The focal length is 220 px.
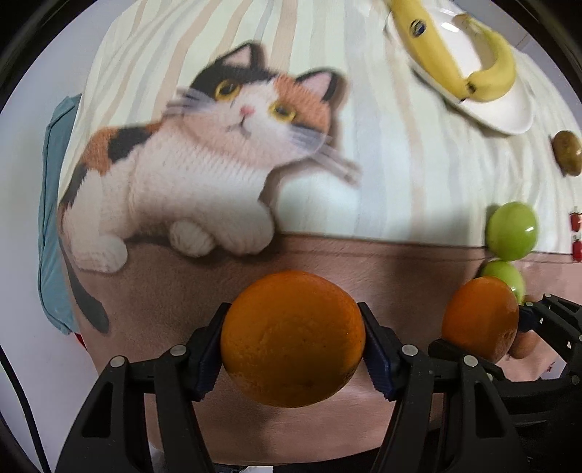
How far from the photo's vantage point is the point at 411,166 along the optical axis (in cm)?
11.9

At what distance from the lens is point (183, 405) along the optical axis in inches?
1.77

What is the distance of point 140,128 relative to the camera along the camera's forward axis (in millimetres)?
105

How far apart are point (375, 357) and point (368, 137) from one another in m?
0.12

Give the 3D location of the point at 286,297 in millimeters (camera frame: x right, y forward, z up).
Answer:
(-2, 81, -19)

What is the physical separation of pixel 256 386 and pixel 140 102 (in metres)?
0.18

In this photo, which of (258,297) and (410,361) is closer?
(410,361)

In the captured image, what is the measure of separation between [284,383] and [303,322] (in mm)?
26

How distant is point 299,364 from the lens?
73 millimetres

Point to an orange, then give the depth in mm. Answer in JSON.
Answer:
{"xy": [292, 337], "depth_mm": 74}

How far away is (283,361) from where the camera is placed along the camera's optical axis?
0.238ft

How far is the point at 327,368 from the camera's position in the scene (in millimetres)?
74

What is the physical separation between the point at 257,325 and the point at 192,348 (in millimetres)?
28

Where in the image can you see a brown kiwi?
[567, 152]

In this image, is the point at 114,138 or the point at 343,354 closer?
the point at 343,354

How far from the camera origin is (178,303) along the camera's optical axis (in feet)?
0.38

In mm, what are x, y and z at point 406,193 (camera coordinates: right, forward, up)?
(71, 119, 32)

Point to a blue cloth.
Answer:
(51,218)

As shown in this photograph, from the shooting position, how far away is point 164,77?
10.2 cm
